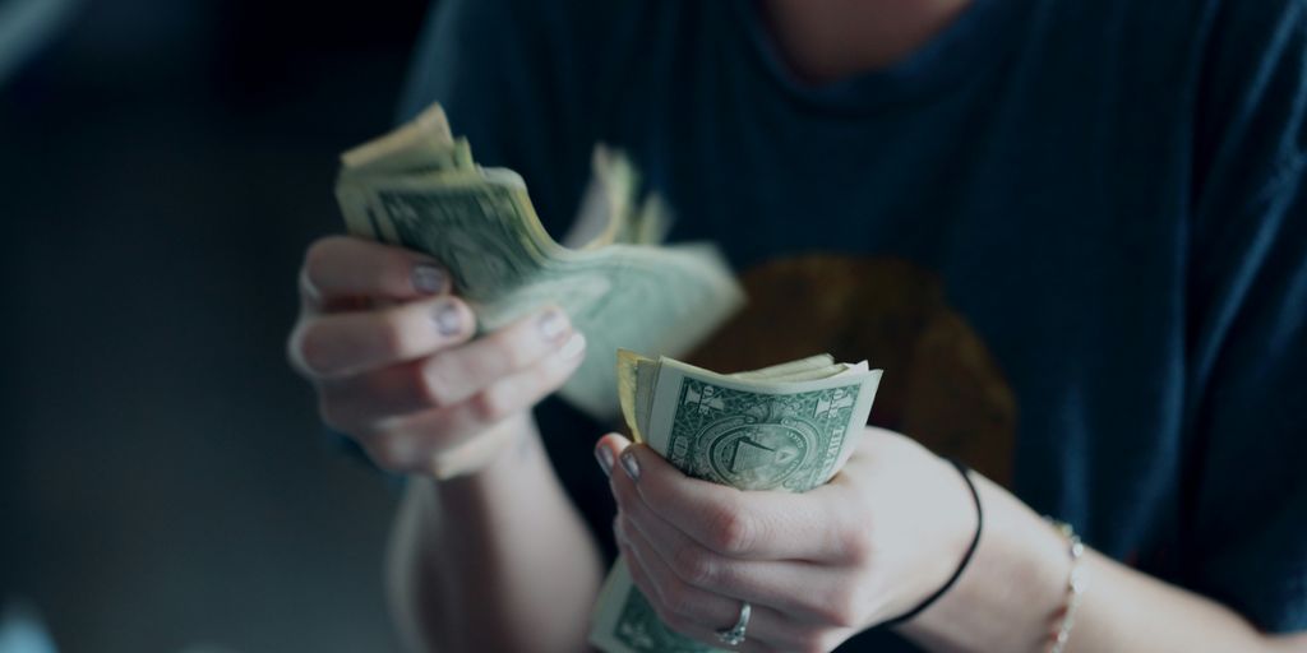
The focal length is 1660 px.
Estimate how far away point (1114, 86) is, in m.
0.57
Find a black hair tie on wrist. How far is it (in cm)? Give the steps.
Location: (965, 557)
Edge pixels: (891, 628), (970, 471)
Size in the image = √((970 - 891)² + (628 - 471)²) = 176 px
Real size ≈ 5.1 cm
Distance from the camera = focal length × real size / size in the image = 1660 × 5.1 / 176 = 48.1 cm
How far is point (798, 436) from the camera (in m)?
0.42
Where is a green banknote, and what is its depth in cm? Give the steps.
Location: (529, 259)
Edge pixels: (343, 161), (712, 329)
Size in the image = √((712 - 343)² + (329 - 161)²) = 405 px
Real size ≈ 11.9 cm
Distance from the camera = focal length × real size / size in the image = 1660 × 11.9 / 405 = 48.8 cm
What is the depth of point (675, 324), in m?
0.54
